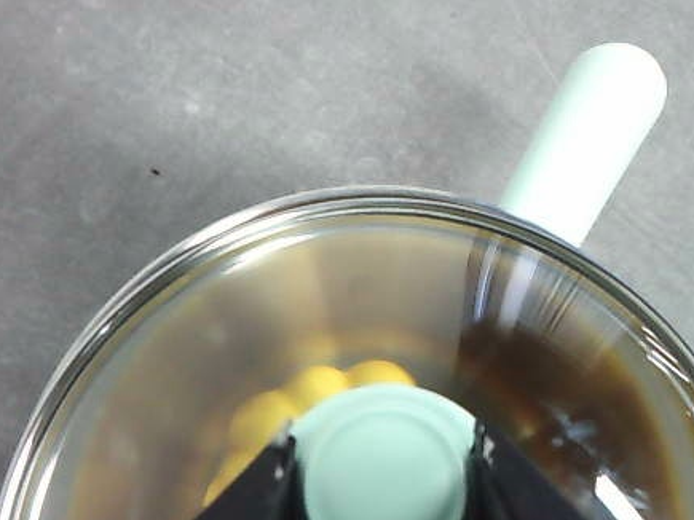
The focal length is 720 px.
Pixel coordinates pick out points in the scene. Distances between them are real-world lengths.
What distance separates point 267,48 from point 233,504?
1.018ft

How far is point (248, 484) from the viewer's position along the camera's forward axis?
0.332 ft

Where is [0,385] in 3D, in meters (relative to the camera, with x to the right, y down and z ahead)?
(-0.144, 0.053, 0.312)

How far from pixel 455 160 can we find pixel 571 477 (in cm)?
20.7

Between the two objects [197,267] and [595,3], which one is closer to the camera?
[197,267]

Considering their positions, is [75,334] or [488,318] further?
[75,334]

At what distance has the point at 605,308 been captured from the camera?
167mm

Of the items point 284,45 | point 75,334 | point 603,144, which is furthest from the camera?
point 284,45

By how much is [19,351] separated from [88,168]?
9.0 centimetres

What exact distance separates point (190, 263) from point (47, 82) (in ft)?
0.795

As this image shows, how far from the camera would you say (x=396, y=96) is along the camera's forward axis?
360 millimetres

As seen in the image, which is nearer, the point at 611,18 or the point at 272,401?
the point at 272,401

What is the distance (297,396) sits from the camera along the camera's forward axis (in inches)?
6.85

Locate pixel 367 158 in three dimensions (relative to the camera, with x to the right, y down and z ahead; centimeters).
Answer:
(1.0, -4.9, 34.8)

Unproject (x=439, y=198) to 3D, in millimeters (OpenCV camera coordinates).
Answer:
(22, -15, 173)

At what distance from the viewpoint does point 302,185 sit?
0.343 metres

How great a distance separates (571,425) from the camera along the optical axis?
167mm

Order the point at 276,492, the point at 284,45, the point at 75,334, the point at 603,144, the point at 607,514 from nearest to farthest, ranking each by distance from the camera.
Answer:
the point at 276,492
the point at 607,514
the point at 603,144
the point at 75,334
the point at 284,45

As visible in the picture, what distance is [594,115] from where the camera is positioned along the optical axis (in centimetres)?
21.2

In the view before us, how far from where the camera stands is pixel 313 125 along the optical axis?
35.5 centimetres

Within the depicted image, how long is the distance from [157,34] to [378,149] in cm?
12.9

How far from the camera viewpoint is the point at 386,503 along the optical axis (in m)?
0.106
